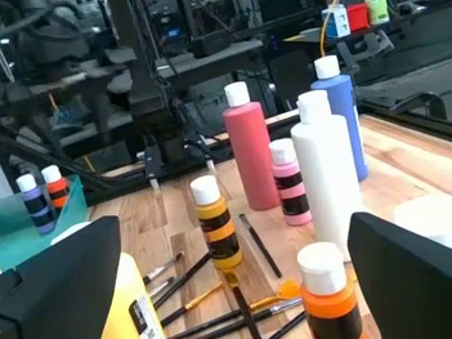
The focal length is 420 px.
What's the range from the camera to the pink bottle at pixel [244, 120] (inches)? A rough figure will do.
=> approximately 20 in
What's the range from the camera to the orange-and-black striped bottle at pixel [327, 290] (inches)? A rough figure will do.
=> approximately 10 in
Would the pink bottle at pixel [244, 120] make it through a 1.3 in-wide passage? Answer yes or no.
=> no
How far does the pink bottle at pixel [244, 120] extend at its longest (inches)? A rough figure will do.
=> approximately 7 in
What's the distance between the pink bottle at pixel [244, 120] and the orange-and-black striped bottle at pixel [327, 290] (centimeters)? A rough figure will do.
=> approximately 29 cm
